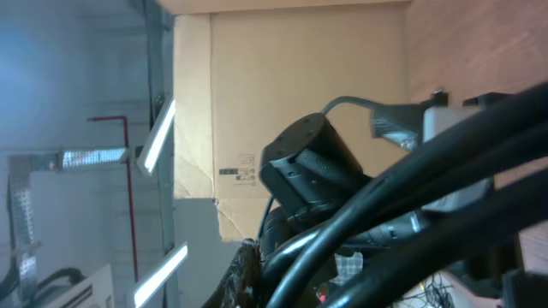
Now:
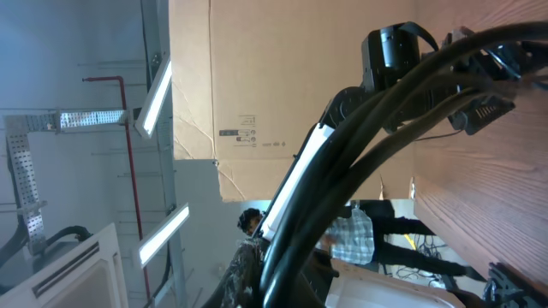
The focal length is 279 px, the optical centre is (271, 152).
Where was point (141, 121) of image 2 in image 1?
[143, 159]
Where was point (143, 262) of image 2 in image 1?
[137, 306]
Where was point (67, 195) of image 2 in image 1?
[63, 235]
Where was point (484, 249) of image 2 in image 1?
hidden
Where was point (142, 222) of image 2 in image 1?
[139, 262]
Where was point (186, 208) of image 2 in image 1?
[184, 247]
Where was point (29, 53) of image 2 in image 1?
[39, 95]
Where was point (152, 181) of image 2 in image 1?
[151, 220]
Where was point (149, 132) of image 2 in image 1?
[150, 170]
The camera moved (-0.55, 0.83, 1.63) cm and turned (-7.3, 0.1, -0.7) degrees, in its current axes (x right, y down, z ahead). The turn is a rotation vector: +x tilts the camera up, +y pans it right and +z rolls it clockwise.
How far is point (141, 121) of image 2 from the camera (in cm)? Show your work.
Match in image 1: (143, 159)
Lens distortion: small
With the camera's turn undone = (143, 159) rotated by (7.3, -0.1, 0.7) degrees = (142, 122)
Disparity in x = 142 − 141 = 1 px, too small to triangulate
Depth ≈ 275.6 cm
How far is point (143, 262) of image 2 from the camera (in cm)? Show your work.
Match in image 1: (137, 306)
Lens distortion: small
With the camera's turn undone = (137, 306) rotated by (7.3, -0.1, 0.7) degrees = (143, 261)
Disparity in y = 261 − 262 = -1 px, too small to triangulate
Depth ≈ 279.0 cm
